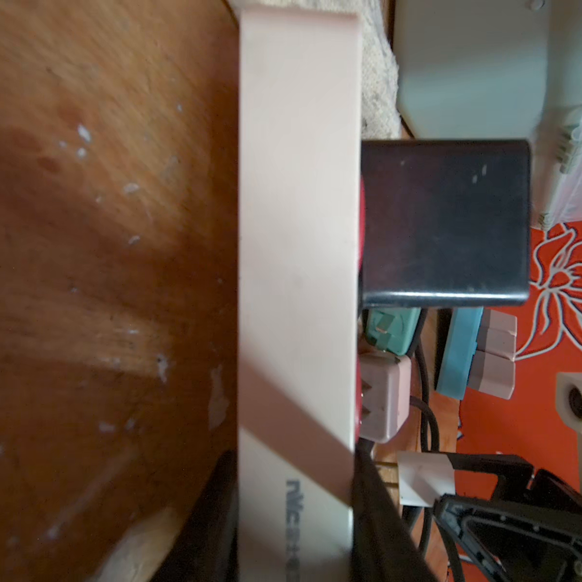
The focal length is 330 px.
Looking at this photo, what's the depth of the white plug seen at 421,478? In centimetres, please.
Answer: Around 22.1 cm.
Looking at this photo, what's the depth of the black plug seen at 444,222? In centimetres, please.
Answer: Around 9.6 cm.
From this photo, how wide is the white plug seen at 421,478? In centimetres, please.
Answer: Around 3.9 cm.
